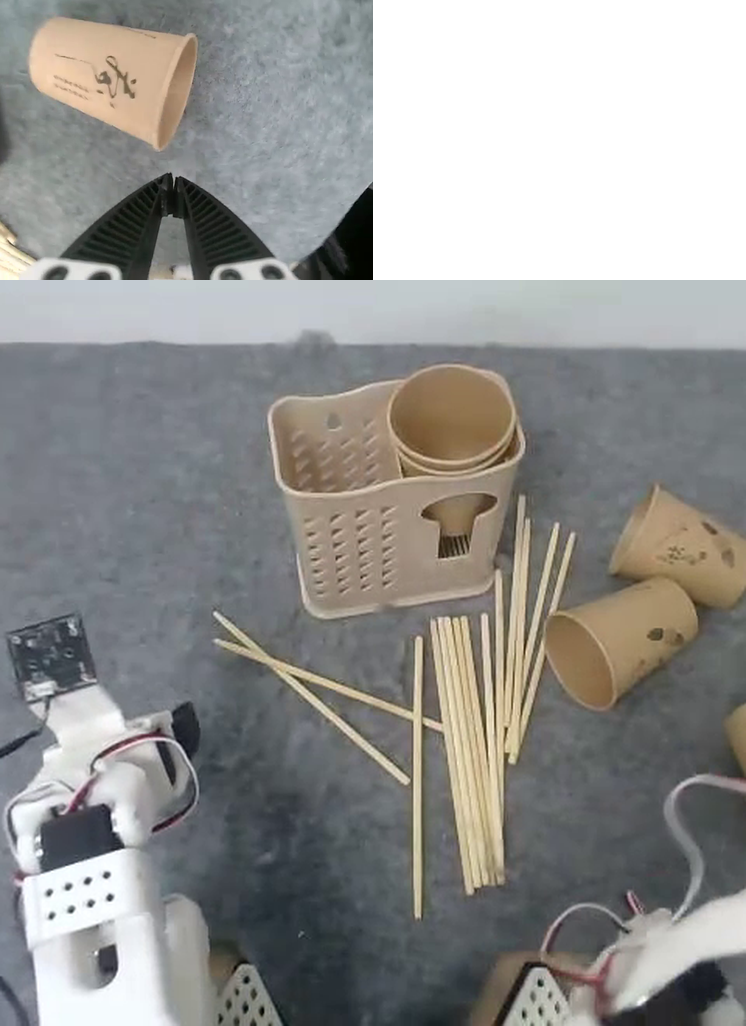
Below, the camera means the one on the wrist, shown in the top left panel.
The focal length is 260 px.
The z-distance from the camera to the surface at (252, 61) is 8 inches.
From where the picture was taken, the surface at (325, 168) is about 8 inches away.
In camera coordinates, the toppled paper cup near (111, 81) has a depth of 6 inches.
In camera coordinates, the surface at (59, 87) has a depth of 6 inches.
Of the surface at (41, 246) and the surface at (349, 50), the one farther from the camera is the surface at (41, 246).
